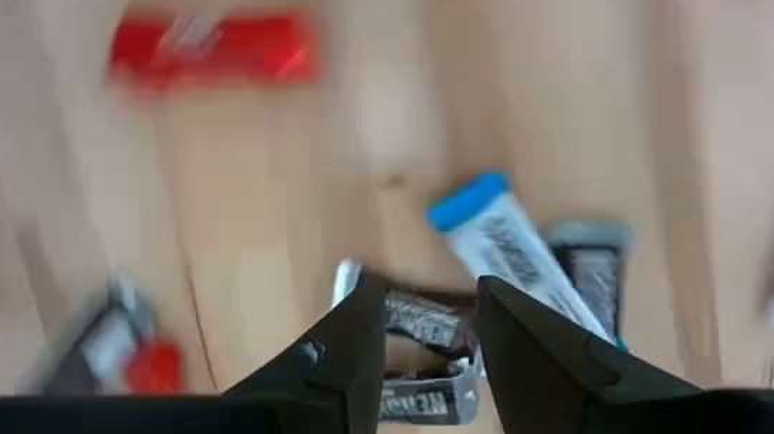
Operator: What left-right and up-down translation of the end effector aligns it with the dark bar @ [422, 322], leaving depth alone in centimeters?
Robot: 0.0 left, then 5.0 down
Operator: Does the blue-and-white bar @ [514, 254] lie closer than 4 centimetres to the tips of the claw? True or false?
Robot: false
Operator: How far must the jaws travel forward to reach the level of the dark bar @ [422, 322] in centimeters? Number only.
Robot: 7.0
